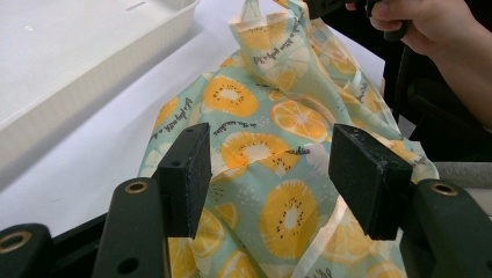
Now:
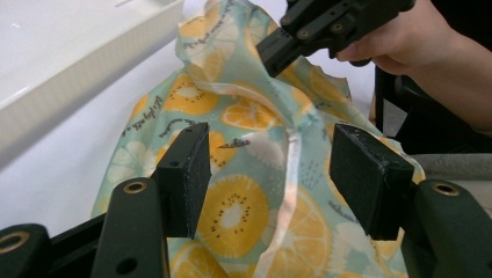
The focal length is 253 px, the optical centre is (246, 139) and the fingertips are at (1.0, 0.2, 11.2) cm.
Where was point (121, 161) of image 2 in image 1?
[154, 163]
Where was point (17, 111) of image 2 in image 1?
[28, 123]
